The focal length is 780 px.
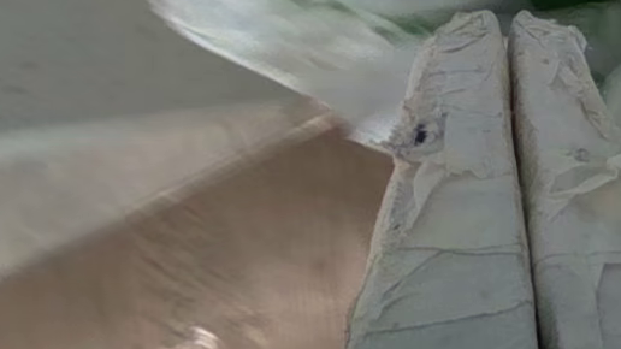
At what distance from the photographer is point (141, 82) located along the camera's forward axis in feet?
1.61

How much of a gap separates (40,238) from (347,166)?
1.390 ft

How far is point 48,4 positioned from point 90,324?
1.556ft

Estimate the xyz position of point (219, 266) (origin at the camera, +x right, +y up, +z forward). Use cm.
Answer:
(-7.7, -8.0, 73.2)

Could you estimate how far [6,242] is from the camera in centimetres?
94.4

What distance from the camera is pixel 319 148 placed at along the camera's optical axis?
64.5 cm

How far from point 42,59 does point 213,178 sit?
0.961ft

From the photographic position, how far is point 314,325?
670mm

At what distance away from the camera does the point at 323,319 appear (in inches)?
26.22

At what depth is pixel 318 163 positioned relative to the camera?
25.52 inches

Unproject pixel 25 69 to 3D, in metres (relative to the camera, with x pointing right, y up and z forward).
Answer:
(-0.149, 0.058, 0.439)

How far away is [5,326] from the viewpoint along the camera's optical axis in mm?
958

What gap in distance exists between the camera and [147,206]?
0.79 meters

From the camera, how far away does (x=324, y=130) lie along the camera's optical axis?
2.125 ft

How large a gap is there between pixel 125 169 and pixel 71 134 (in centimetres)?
36.0

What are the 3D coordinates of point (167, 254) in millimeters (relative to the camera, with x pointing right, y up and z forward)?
(-129, -73, 775)

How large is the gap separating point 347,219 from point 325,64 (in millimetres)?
431
